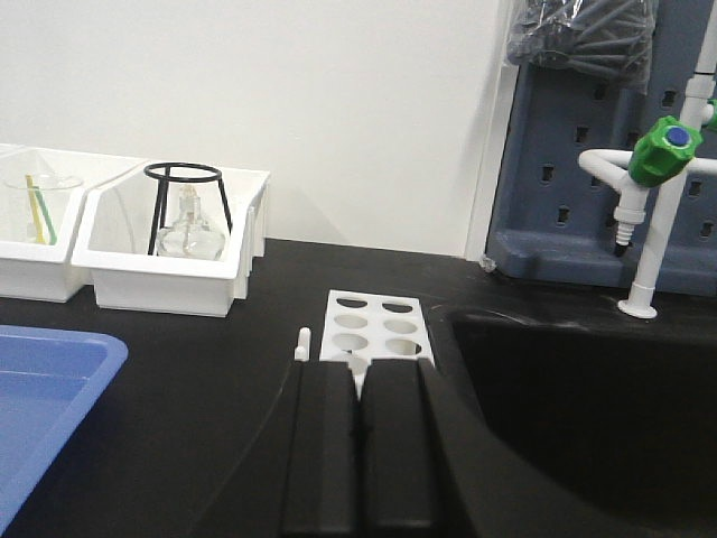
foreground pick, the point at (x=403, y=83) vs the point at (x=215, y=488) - the point at (x=215, y=488)
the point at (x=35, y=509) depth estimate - 32 centimeters
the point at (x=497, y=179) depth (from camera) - 78 centimeters
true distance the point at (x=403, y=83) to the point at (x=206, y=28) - 27 centimeters
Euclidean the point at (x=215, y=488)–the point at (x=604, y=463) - 51 centimeters
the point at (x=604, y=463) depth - 68 centimeters
